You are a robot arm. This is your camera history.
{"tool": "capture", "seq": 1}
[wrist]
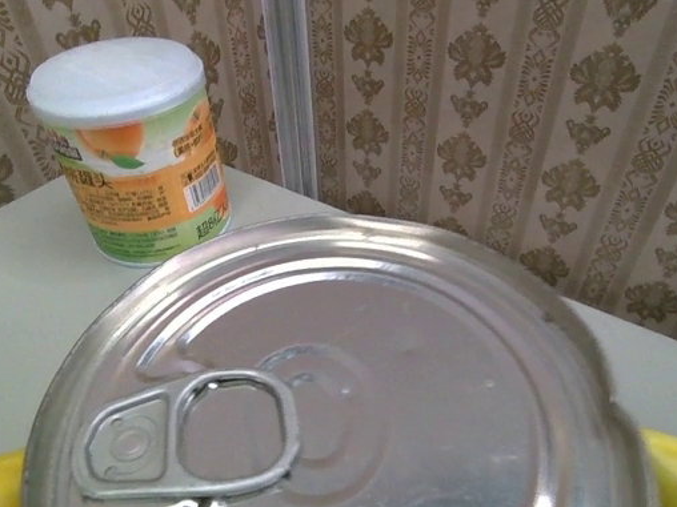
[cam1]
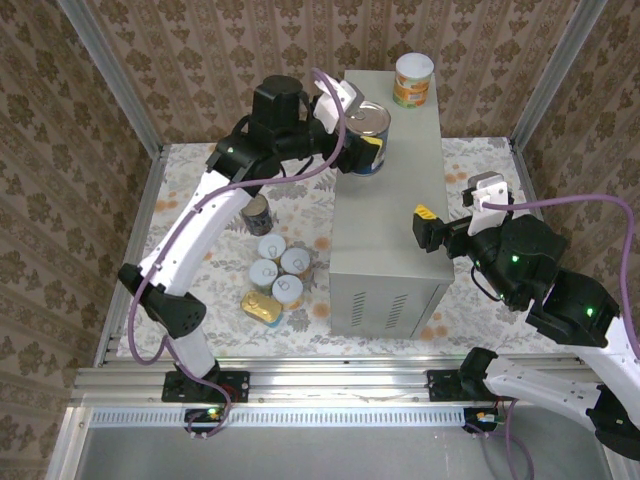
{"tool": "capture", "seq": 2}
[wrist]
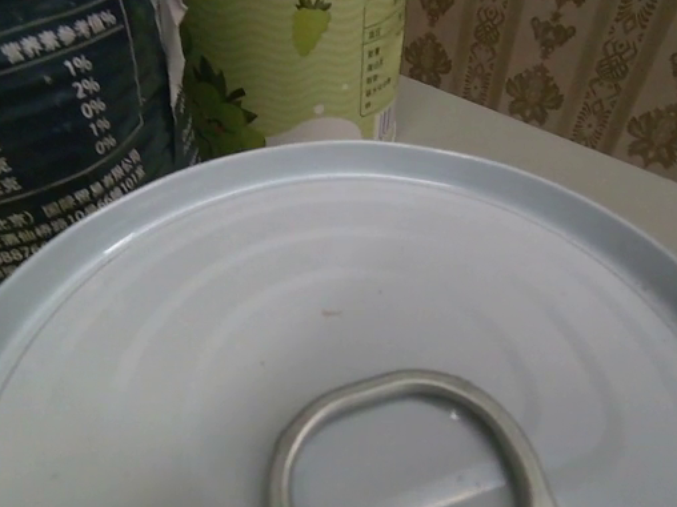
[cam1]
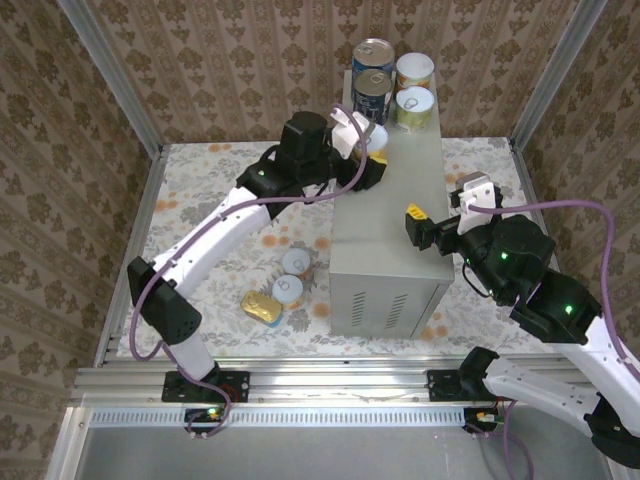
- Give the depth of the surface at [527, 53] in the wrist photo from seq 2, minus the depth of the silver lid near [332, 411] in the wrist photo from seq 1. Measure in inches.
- 19.9 inches
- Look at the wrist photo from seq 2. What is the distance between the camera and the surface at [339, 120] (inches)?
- Approximately 5.8 inches
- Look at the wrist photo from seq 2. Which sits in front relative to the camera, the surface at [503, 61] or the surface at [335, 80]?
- The surface at [335, 80]
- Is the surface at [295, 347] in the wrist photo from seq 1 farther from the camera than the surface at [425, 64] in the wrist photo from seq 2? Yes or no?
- No
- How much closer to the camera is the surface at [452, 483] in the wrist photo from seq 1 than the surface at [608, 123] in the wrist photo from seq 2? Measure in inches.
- 19.7 inches
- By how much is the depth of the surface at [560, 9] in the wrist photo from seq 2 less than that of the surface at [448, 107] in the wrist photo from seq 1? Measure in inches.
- 5.0 inches
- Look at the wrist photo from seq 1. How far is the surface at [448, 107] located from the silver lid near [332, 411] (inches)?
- Approximately 25.1 inches
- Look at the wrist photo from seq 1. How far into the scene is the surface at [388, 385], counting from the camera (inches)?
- Approximately 3.0 inches
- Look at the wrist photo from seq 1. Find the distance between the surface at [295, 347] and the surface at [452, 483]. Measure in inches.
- Approximately 1.2 inches
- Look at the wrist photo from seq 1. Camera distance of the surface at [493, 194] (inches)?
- Approximately 27.7 inches
